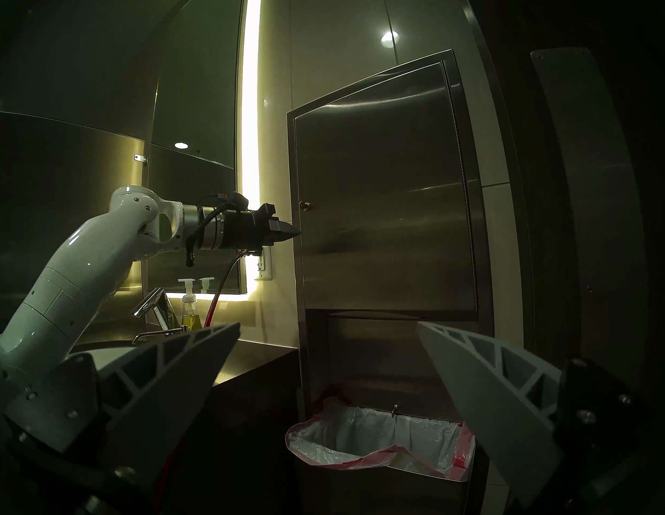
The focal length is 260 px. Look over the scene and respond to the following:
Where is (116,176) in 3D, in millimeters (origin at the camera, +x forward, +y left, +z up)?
(1058, 999, 375)

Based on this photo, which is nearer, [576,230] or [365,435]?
[576,230]

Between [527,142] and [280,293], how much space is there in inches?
23.86

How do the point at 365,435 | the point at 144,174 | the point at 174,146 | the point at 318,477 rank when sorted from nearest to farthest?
the point at 318,477
the point at 365,435
the point at 174,146
the point at 144,174

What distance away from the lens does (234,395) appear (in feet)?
1.587

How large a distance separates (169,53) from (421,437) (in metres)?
1.748

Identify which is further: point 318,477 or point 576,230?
point 318,477

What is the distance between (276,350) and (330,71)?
2.378 ft

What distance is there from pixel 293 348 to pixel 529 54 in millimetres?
699

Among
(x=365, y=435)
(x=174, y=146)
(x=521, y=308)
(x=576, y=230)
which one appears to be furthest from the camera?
(x=174, y=146)

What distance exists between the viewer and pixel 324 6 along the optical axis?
627mm

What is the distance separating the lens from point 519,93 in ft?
0.719

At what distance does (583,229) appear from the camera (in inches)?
7.76

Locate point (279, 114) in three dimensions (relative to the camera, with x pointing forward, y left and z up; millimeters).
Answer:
(702, 148, 402)

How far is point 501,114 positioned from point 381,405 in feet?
2.111

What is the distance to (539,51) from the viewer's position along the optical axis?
20.2 cm

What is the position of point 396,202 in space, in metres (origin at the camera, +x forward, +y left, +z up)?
(0.531, -0.131, 0.113)

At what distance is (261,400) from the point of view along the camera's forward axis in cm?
54.3

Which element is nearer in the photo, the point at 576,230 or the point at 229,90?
the point at 576,230

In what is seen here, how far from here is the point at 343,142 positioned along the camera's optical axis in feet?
1.947

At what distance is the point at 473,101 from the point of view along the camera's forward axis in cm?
44.9

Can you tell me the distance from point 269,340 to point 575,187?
711 mm

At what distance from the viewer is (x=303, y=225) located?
65.2 cm
